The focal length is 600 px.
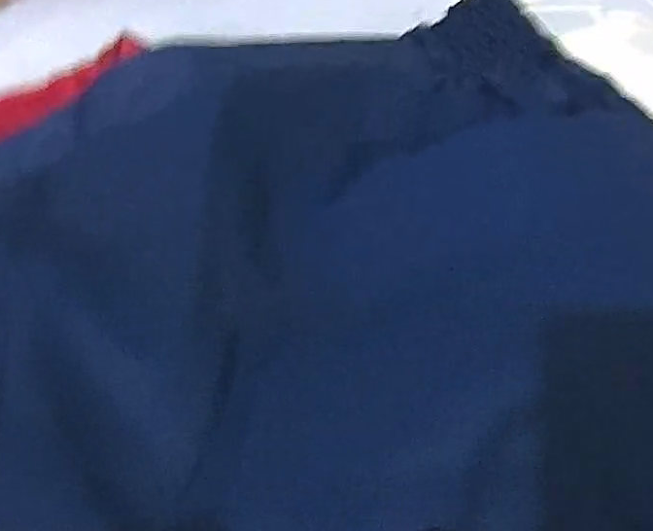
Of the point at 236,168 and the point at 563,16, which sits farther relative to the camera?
the point at 563,16

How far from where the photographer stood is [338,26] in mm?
312

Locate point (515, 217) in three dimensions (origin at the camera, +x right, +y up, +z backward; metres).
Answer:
(0.064, 0.018, -0.196)

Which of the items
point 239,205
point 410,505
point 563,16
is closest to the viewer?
point 410,505

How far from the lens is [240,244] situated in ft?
0.628

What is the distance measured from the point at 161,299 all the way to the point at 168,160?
6.2 cm

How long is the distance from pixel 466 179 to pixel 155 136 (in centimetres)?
11.6

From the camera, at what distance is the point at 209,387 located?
0.159m

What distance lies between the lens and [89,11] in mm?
403

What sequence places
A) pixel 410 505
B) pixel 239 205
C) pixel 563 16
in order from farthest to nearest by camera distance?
pixel 563 16 > pixel 239 205 > pixel 410 505

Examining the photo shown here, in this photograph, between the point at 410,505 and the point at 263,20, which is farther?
the point at 263,20

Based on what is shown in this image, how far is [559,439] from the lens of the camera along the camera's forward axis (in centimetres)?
14.5

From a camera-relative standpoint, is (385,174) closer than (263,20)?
Yes

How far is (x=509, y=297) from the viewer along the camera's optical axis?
0.575 ft

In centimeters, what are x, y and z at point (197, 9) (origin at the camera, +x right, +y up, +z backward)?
(-7.6, 17.3, -36.6)

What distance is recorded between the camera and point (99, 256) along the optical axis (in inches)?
7.31

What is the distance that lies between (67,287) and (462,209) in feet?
0.436

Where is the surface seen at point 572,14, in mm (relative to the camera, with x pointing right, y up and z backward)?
(142, 144, -293)

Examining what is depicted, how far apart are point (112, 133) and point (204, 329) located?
10.6 cm

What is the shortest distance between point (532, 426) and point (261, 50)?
0.188m

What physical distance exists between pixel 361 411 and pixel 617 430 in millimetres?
71

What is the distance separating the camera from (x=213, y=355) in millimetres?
164

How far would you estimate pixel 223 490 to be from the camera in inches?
5.77
